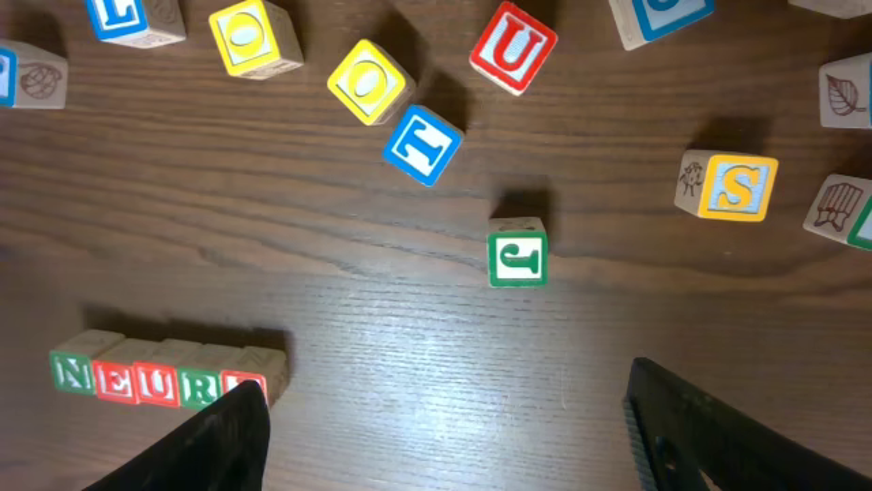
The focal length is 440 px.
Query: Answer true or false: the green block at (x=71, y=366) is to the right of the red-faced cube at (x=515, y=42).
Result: False
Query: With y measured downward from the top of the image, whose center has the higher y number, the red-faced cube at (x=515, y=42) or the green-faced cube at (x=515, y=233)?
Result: The green-faced cube
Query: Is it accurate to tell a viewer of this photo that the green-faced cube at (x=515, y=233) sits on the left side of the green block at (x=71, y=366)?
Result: No
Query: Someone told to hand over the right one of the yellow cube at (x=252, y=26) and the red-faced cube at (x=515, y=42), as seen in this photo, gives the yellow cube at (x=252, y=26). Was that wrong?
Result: Yes
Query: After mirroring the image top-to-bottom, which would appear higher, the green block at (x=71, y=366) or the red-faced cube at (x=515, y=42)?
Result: The green block
